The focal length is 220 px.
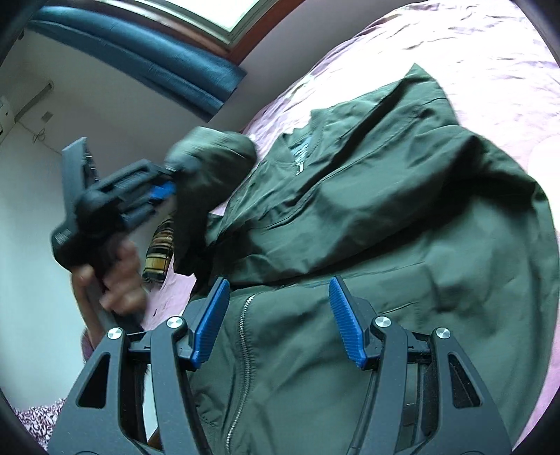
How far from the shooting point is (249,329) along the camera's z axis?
0.185 meters

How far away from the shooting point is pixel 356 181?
7.71 inches

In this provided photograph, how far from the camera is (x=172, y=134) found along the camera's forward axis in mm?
1062

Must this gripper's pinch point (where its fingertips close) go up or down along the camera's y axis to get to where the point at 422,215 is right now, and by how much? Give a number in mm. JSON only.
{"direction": "up", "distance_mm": 44}

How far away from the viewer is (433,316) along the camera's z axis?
90 millimetres

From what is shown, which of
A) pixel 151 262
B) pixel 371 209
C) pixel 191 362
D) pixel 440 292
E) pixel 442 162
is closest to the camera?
pixel 191 362

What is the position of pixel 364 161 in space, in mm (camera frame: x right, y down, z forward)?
(88, -67, 206)

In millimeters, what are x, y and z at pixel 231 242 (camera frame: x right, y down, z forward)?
(-79, 27, 345)

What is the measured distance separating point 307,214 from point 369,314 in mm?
184

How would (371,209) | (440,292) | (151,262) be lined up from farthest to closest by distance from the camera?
1. (151,262)
2. (371,209)
3. (440,292)

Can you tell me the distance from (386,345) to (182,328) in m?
0.078

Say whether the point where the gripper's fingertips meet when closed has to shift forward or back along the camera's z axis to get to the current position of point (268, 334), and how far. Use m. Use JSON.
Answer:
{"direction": "forward", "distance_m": 0.039}

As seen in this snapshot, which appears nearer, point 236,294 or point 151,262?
point 236,294

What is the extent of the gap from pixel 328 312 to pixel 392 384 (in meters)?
0.086

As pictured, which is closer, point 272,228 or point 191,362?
point 191,362

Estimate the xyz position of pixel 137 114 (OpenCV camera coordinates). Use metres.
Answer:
(-0.848, -0.661, 0.945)

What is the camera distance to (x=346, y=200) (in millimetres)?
186

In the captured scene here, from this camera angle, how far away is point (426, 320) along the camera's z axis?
0.092m

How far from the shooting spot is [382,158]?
7.36 inches

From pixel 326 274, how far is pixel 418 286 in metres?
0.101

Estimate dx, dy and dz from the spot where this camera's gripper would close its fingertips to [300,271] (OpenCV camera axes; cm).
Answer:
(1.9, 1.0, 8.5)

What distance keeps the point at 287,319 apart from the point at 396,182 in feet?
0.448

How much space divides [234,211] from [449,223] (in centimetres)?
40.4

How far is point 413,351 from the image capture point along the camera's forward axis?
0.061m

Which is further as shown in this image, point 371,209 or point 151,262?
point 151,262

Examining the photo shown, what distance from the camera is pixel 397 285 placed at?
111 mm

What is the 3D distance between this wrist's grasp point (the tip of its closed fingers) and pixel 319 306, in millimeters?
33
